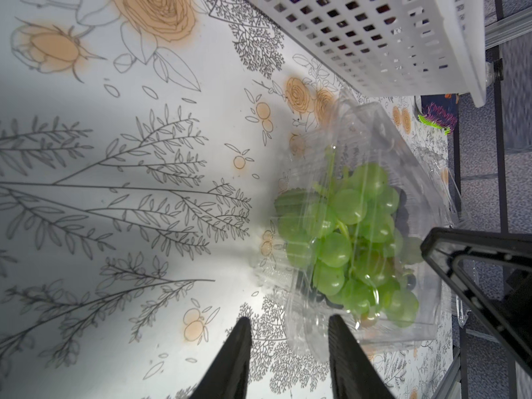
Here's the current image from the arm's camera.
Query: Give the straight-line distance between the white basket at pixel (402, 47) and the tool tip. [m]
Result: 0.176 m
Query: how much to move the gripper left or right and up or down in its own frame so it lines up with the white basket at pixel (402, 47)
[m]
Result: right: 0.079 m; up: 0.105 m
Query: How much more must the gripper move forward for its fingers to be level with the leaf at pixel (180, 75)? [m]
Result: 0.076 m
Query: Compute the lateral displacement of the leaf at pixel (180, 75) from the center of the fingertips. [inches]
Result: left: 2.3 in
